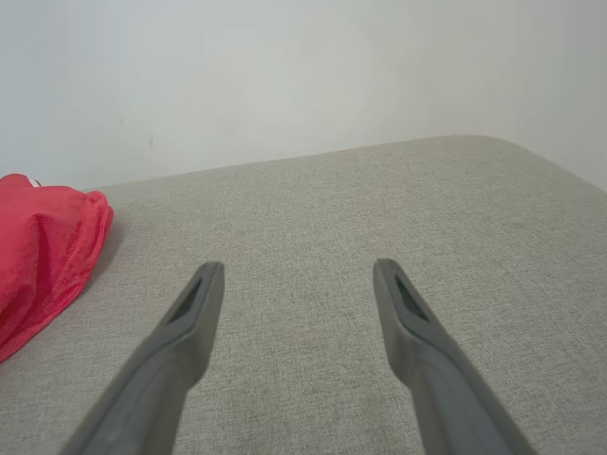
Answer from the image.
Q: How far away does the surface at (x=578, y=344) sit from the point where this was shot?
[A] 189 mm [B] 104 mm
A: A
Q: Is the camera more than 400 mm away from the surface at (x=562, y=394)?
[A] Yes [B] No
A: B
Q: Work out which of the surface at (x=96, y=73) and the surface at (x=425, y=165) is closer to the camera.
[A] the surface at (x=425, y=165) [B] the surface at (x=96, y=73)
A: A
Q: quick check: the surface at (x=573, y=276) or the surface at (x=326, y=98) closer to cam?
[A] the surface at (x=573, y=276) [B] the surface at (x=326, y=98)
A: A
